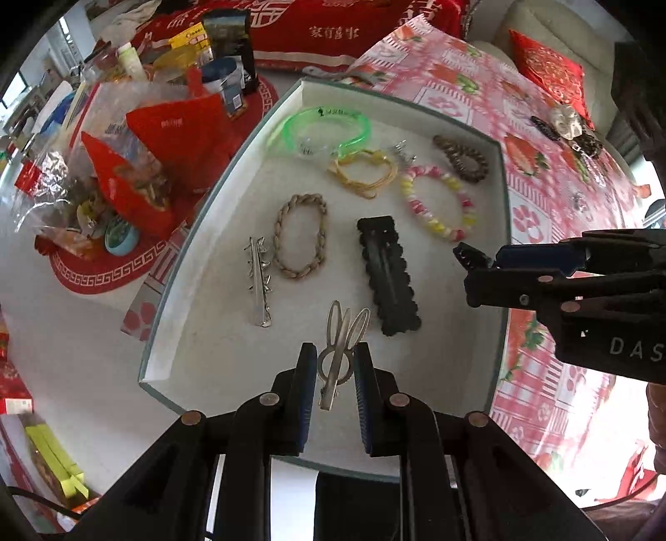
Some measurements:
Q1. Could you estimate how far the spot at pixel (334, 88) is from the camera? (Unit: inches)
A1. Around 7.8 inches.

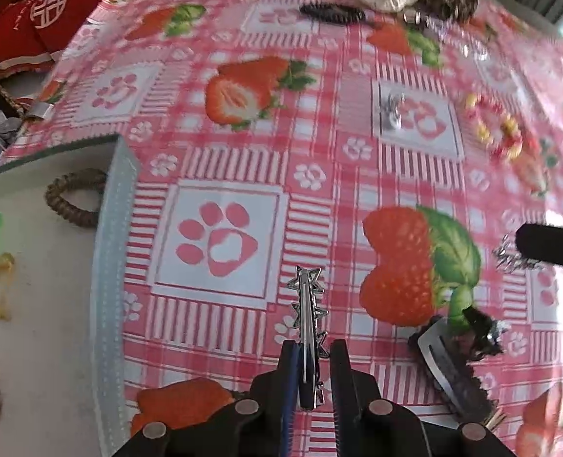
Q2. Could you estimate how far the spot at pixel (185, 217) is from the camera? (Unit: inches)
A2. Around 7.0 inches.

